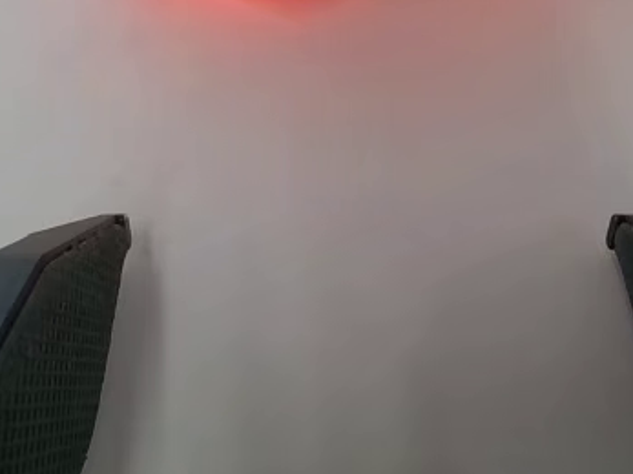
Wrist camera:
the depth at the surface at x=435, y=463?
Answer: About 0.092 metres.
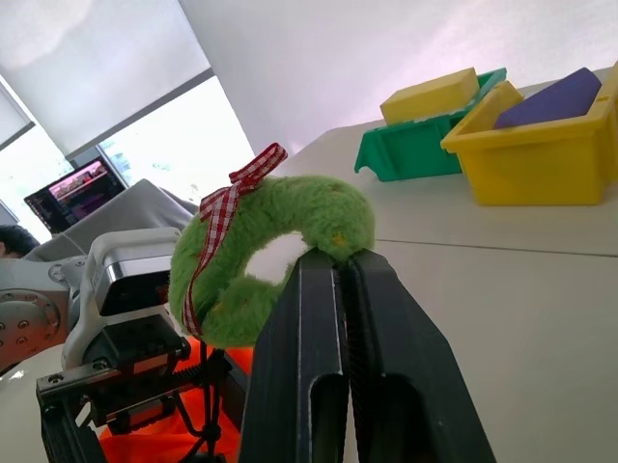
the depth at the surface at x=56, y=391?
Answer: About 0.179 metres.
